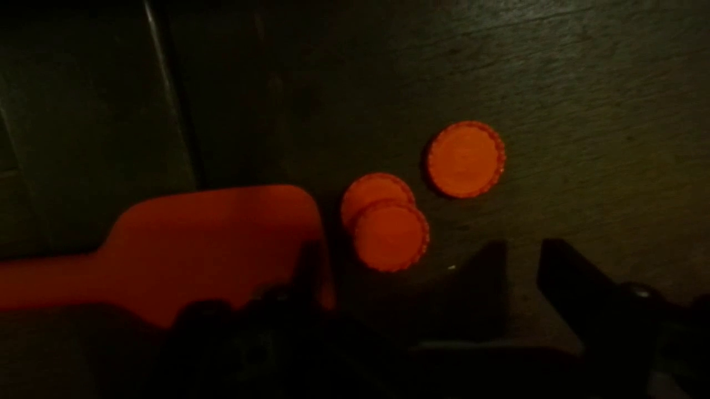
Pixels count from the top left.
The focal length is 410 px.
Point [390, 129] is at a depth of 6 in.
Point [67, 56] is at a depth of 6 in.
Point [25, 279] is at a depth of 6 in.
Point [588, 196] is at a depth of 7 in.
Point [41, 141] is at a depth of 6 in.
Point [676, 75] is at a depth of 6 in.
